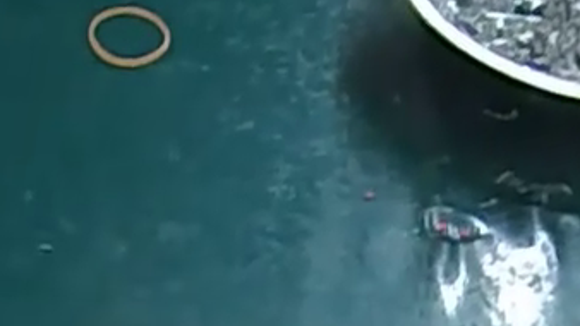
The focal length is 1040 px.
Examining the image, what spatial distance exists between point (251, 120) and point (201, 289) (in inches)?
2.80

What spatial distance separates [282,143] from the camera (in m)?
0.360

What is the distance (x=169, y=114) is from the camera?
0.363 m

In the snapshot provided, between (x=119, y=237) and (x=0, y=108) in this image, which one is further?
(x=0, y=108)

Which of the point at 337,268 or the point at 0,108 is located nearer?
the point at 337,268

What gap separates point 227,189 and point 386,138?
0.192 feet

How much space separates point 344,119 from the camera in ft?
1.201

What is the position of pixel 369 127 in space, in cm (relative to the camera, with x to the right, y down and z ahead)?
(2.7, -1.2, 36.3)

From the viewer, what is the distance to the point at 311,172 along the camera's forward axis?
352mm

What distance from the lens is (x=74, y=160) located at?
0.347 meters

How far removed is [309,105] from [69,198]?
0.301 feet

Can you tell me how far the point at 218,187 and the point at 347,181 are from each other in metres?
0.043

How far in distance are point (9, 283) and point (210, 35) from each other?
0.414 feet

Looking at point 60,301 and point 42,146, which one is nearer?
point 60,301

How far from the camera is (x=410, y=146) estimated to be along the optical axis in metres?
0.360

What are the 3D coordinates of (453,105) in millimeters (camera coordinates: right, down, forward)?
(57, -21, 375)

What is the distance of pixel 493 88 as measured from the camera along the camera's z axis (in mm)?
377

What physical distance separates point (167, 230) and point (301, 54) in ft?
0.304

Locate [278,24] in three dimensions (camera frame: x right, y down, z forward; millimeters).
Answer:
(-4, -53, 397)

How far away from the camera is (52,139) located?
0.353 m

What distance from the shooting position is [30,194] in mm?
336
